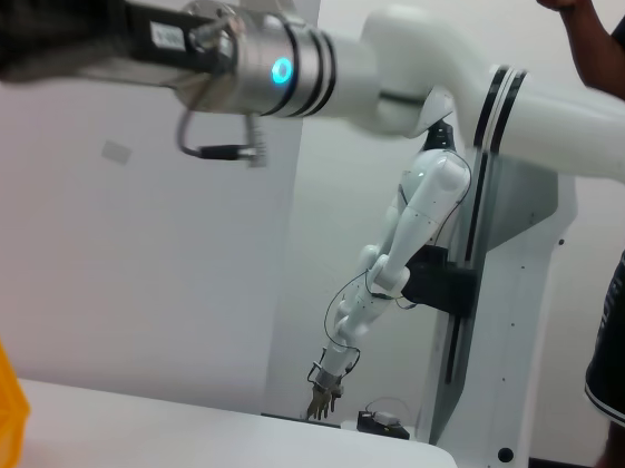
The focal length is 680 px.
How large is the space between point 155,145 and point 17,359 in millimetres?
287

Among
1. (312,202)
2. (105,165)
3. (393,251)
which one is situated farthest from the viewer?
(312,202)

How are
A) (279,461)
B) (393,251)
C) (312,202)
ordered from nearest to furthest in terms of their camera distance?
(279,461) → (393,251) → (312,202)

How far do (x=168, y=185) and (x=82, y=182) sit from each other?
0.310ft

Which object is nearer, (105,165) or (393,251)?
(105,165)

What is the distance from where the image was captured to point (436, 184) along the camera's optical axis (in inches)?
69.46

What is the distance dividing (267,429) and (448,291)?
1.29m

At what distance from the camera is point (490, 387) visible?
1922 millimetres

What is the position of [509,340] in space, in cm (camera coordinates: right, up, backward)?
(54.9, -29.8, -191.3)

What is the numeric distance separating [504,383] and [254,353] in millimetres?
1330

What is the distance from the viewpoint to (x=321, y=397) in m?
1.87

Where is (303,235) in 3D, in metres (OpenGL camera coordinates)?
(-0.034, -0.006, -2.553)

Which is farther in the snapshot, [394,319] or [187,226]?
[394,319]

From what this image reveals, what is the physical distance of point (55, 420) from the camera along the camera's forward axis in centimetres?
62.9

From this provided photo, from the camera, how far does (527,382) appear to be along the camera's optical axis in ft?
6.32

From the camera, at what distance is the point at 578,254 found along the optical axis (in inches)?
105.22

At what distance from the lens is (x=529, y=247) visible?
1.89m

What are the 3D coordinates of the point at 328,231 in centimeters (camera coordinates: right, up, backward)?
(5.9, 1.1, -256.0)

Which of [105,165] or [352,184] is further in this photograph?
[352,184]

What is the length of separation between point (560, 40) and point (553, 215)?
868 millimetres

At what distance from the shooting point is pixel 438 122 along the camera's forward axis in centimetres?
199.1

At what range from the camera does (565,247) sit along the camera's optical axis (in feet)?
8.76

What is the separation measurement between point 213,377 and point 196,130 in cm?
27.9
